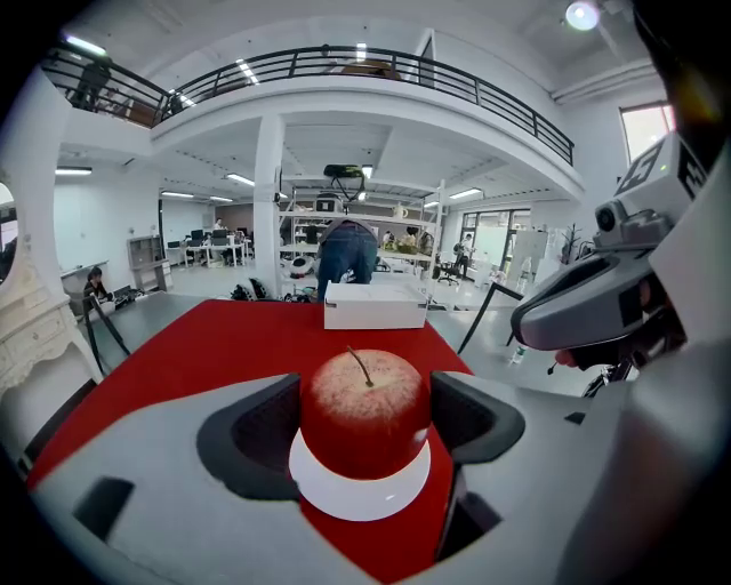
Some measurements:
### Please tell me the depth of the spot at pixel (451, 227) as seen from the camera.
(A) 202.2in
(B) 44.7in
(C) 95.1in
A

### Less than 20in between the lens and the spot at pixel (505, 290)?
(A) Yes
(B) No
B

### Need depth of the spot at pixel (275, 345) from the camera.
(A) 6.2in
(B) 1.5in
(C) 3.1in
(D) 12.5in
D

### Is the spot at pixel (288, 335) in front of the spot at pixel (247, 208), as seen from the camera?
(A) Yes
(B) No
A

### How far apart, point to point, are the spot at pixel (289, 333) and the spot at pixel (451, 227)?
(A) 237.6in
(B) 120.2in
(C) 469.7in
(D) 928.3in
A

